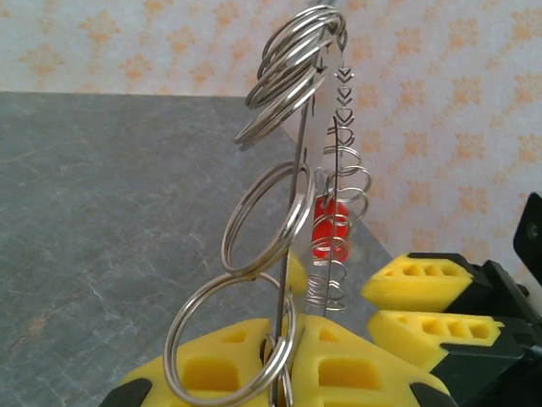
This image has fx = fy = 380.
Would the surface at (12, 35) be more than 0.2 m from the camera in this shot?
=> Yes
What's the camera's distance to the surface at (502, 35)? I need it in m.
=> Approx. 0.584 m
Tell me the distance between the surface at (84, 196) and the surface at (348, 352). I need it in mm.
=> Approx. 469 mm
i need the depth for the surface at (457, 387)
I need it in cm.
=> Approx. 19.2 cm
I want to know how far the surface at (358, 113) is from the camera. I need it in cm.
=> Approx. 77.7 cm
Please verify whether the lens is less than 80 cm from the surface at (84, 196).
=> Yes
